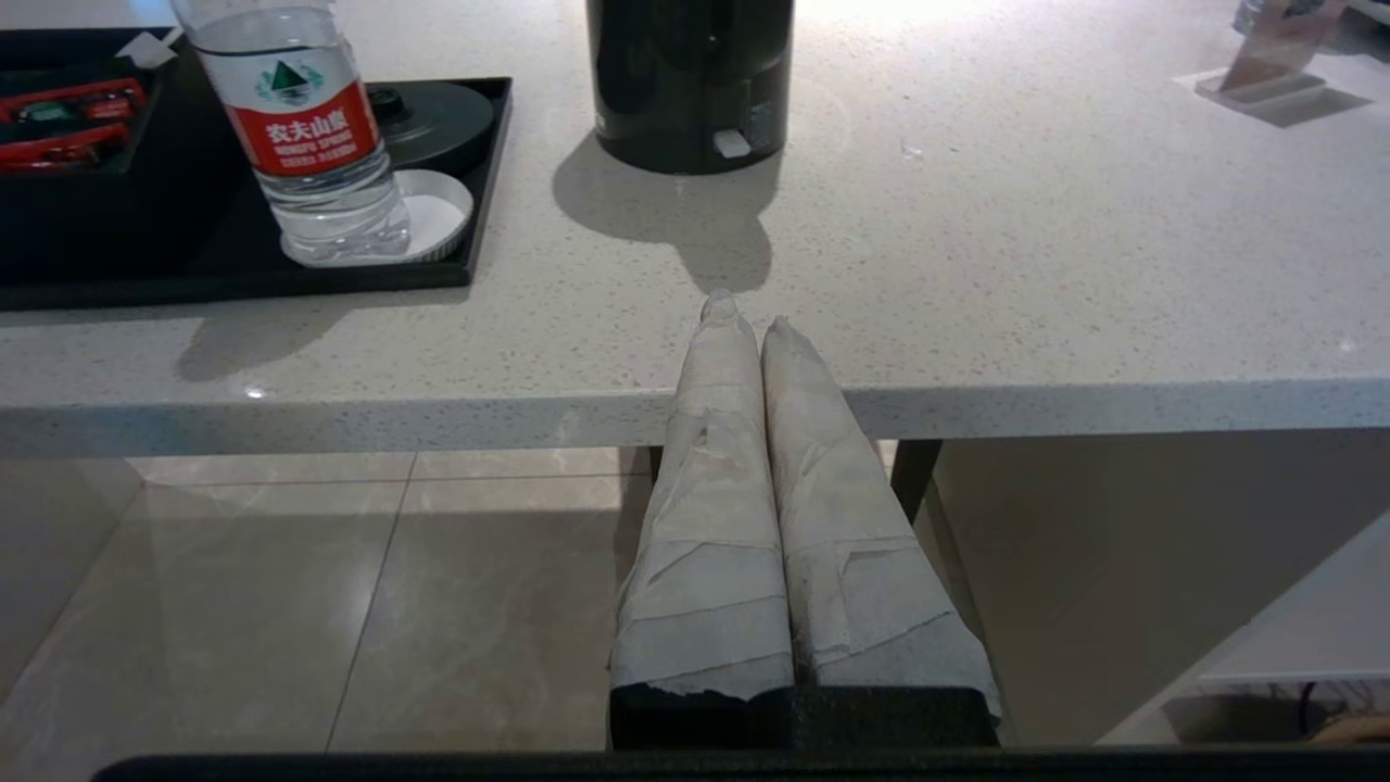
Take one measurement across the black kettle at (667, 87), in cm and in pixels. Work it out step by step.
True size: about 12.2 cm
Edges: (593, 87), (788, 87)
Size in pixels = 788 - 593 = 195 px
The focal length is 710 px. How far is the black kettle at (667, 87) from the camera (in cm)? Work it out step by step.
Depth = focal length * true size / size in pixels = 710 * 12.2 / 195 = 44.4 cm
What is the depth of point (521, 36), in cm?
60.8
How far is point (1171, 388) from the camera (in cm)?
35.2
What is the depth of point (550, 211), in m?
0.429
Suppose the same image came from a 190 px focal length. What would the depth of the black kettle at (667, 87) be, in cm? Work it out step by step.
Depth = focal length * true size / size in pixels = 190 * 12.2 / 195 = 11.9 cm
